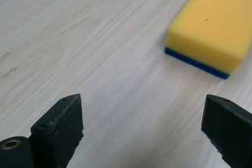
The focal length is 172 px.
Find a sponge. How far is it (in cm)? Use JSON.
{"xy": [216, 31], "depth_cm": 15.0}
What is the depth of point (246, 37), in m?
0.14
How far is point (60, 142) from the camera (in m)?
0.07
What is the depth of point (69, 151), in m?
0.08
